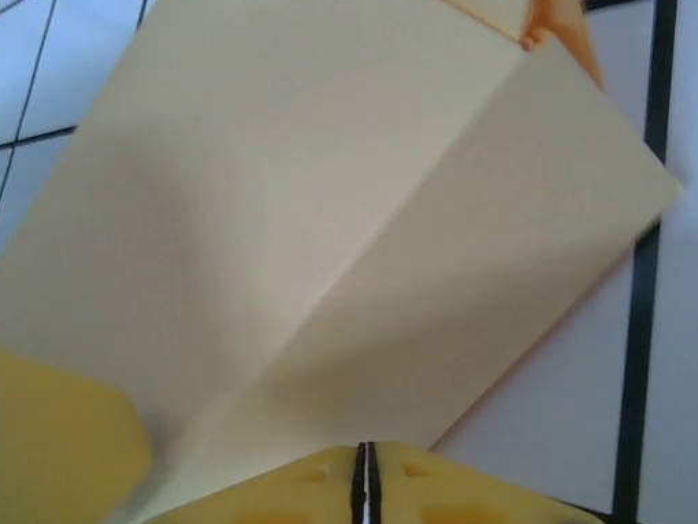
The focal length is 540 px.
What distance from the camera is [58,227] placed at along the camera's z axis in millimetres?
134

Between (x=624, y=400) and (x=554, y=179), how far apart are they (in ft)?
0.135

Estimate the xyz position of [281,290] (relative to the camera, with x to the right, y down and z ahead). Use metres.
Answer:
(-0.010, 0.004, 0.084)

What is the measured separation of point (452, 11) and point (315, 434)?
7.1 centimetres

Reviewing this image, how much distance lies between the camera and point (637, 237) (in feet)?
0.316

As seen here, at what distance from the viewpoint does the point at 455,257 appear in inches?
3.23

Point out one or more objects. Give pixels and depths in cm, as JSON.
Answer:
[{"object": "paper box", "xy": [329, 185], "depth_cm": 8.2}]

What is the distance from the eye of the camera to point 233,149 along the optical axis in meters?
0.099

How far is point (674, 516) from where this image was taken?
0.083 metres

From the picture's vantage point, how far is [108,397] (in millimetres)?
86

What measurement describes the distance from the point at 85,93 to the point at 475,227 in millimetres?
230

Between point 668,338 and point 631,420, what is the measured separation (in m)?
0.015

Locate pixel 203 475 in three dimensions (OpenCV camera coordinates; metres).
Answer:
(-0.025, 0.036, 0.091)

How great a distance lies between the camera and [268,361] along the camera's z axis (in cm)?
8.2

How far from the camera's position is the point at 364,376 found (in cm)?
9.1

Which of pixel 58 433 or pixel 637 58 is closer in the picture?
pixel 58 433

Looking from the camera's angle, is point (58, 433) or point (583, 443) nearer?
point (58, 433)
